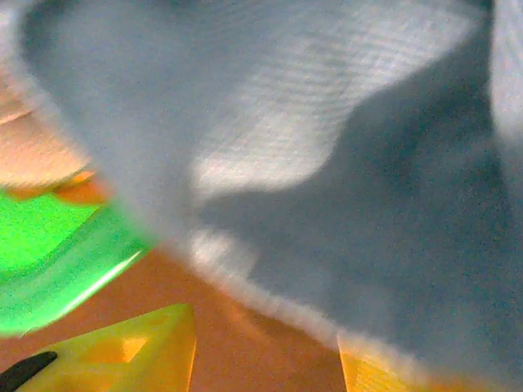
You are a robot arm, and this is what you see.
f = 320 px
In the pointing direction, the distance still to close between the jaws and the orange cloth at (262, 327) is 60 millimeters.
